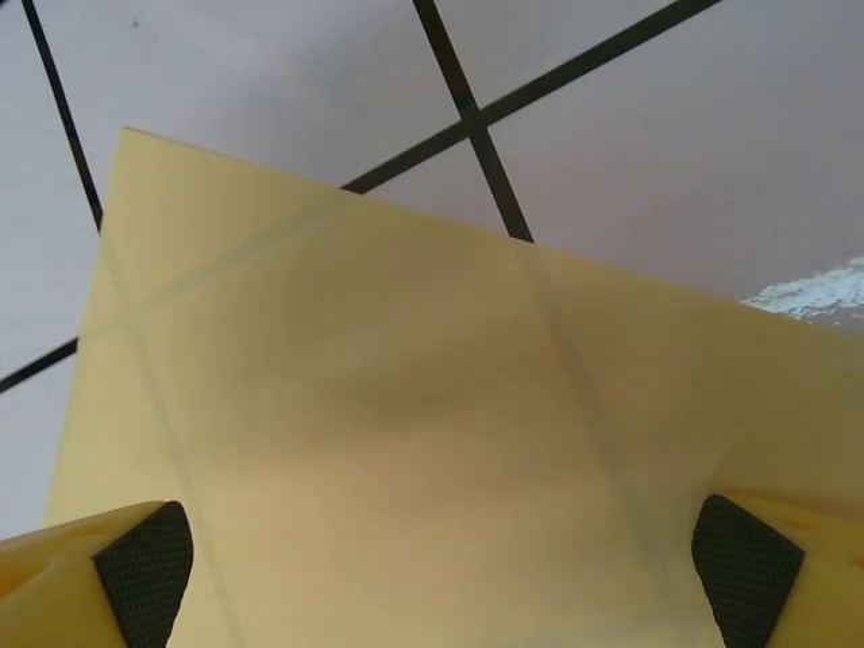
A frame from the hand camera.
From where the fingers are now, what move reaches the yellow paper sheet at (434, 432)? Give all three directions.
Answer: Left: 0.2 cm, up: 0.4 cm, forward: 2.2 cm
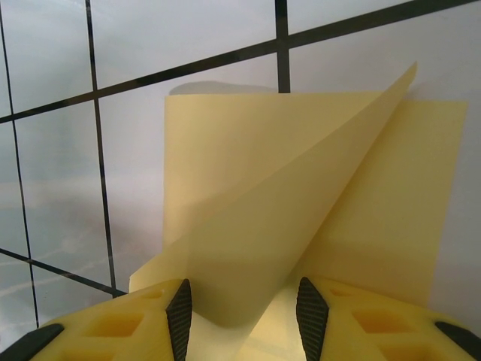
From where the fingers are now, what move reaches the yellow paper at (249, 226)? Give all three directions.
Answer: Right: 0.1 cm, up: 2.0 cm, forward: 0.8 cm
